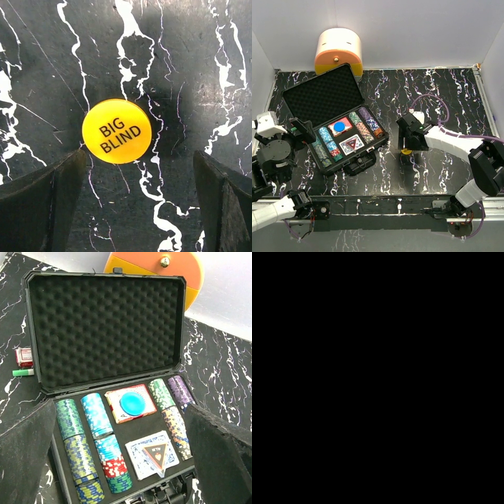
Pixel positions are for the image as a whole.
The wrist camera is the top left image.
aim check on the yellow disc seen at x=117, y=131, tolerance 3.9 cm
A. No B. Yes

B

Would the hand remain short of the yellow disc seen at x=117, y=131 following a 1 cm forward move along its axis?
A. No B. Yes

B

